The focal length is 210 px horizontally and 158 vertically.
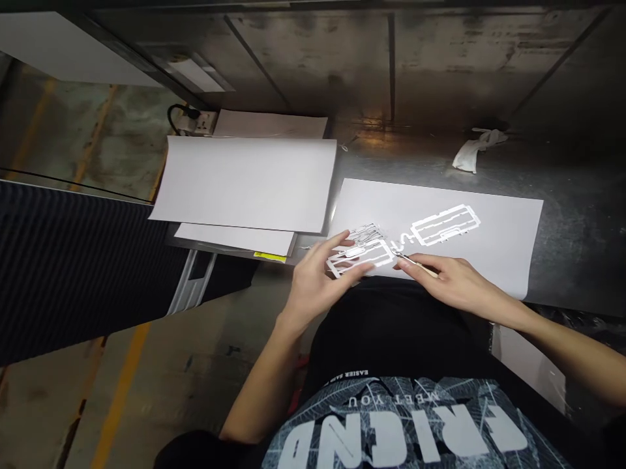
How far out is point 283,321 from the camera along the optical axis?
0.28 m

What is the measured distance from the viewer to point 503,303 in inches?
7.09

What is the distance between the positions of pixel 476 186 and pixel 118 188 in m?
2.35

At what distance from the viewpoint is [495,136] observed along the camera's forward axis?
15.16 inches

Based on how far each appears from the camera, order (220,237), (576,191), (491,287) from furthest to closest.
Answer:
(220,237)
(576,191)
(491,287)

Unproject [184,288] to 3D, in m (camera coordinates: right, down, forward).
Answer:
(-0.565, 0.332, 1.136)

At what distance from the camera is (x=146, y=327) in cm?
196.3

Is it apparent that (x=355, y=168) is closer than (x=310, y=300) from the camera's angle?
No

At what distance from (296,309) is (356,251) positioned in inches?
4.66

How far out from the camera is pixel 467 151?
16.12 inches

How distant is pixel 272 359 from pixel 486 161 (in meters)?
0.66

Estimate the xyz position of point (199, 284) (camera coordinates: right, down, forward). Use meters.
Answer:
(-0.528, 0.325, 1.183)

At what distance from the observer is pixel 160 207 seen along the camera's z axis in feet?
2.32

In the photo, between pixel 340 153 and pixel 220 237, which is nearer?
pixel 340 153

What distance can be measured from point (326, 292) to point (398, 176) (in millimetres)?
426

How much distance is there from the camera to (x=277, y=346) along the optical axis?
27.7cm

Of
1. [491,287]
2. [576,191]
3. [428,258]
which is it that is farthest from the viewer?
[576,191]

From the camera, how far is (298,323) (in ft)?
0.87

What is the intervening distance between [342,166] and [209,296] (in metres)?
1.15

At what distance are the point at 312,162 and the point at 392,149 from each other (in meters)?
0.21

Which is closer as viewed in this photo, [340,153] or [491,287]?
[491,287]

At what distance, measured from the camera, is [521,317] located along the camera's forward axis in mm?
171

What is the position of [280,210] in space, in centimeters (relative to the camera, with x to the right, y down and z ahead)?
(-7.7, -8.3, 56.7)
